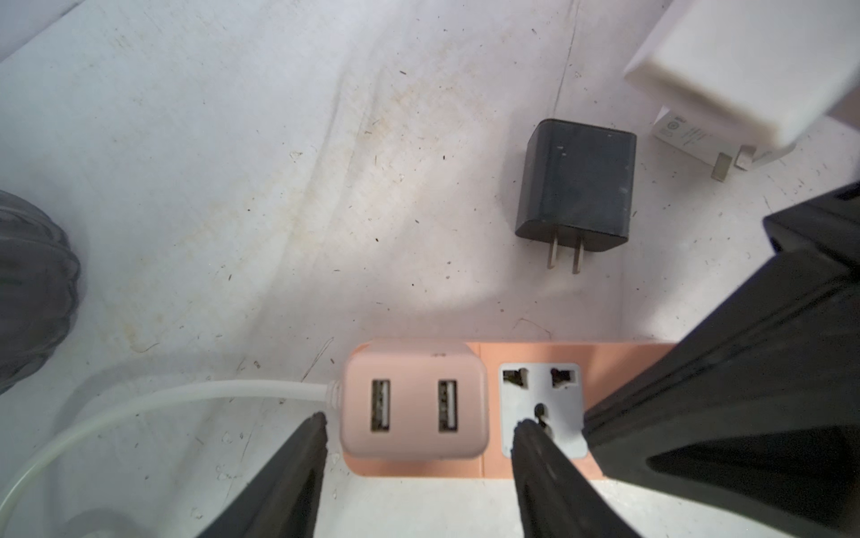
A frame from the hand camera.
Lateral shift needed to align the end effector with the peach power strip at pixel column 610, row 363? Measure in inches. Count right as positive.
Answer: +3.0
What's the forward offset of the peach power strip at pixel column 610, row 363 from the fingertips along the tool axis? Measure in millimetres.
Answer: 31
